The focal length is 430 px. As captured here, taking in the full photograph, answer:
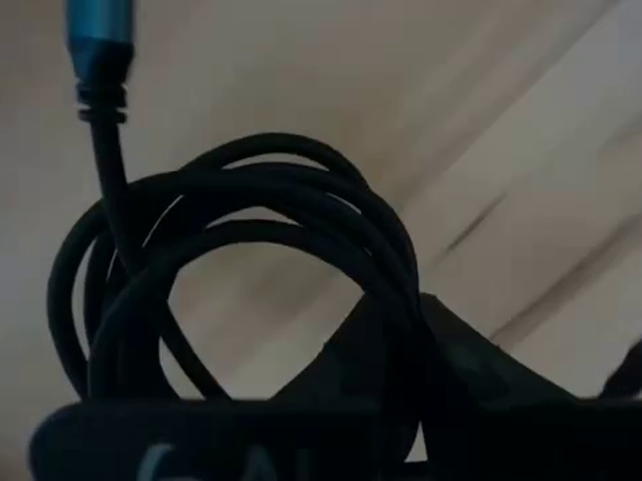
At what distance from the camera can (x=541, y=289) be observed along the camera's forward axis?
147mm

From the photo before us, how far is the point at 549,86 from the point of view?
0.13 m

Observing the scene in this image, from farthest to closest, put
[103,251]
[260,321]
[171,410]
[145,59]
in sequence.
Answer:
[260,321]
[145,59]
[103,251]
[171,410]

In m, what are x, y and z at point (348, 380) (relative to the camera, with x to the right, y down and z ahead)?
(0.004, 0.021, 0.063)

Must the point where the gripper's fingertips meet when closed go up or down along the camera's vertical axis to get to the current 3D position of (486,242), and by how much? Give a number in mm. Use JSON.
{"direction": "up", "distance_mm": 19}

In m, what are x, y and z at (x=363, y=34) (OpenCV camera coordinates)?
(0.013, -0.062, 0.129)

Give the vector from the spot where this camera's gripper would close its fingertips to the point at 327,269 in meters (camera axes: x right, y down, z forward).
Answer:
(-0.019, -0.010, 0.042)

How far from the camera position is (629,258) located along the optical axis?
0.468 feet

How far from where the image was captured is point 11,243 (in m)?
0.15

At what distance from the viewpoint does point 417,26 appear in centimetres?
12.8

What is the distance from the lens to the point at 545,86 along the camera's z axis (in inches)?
5.13

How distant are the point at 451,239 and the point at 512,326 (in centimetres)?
4.1

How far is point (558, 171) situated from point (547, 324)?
0.183 ft

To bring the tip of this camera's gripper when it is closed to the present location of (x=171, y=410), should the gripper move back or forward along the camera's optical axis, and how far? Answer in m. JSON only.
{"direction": "back", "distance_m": 0.072}

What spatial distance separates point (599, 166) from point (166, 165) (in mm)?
142

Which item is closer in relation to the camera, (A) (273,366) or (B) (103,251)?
(B) (103,251)

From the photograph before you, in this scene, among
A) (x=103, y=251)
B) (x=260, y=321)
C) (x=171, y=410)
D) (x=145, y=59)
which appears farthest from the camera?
(x=260, y=321)

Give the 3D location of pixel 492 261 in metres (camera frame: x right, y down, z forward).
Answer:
(0.060, 0.007, 0.145)

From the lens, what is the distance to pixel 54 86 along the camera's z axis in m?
0.14

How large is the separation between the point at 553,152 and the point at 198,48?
0.12 m

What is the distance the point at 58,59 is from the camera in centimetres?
13.6

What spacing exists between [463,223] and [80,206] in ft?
0.41

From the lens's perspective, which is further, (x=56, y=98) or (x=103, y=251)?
(x=56, y=98)

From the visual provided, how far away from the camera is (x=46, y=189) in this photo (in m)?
0.15

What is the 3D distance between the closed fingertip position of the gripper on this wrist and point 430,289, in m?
0.04

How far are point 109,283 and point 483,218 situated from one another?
4.47 inches
